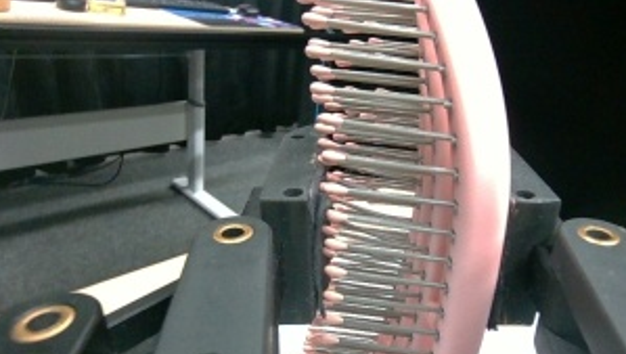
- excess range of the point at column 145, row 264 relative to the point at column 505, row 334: 110 cm
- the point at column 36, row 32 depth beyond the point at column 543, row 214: 79 cm
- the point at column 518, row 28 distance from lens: 110 cm
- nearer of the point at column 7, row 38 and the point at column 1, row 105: the point at column 7, row 38
